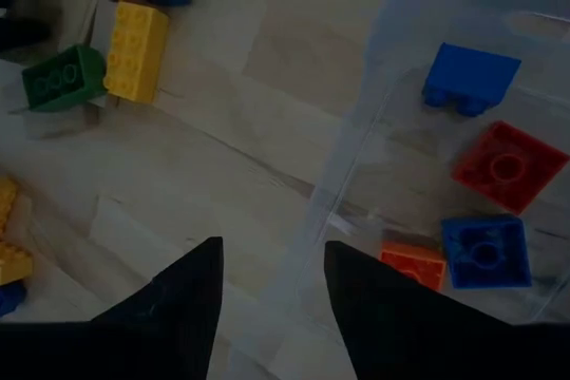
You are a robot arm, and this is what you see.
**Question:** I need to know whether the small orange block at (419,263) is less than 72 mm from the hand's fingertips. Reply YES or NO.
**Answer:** NO

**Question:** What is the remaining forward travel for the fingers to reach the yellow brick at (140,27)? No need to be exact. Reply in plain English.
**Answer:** The axial distance from the jaws to the yellow brick at (140,27) is 0.17 m.

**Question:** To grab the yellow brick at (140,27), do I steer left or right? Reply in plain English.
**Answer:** To line up with the yellow brick at (140,27), the gripper must shift left.

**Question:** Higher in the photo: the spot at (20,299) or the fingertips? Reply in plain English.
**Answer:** In the photo, the fingertips appear higher than the spot at (20,299).

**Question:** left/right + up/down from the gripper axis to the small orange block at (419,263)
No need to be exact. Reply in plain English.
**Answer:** The sideways and vertical offset from the gripper's axis to the small orange block at (419,263) is 0.08 m right and 0.04 m down.

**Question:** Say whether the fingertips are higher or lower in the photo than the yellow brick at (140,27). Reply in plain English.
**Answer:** The fingertips are lower in the photo.

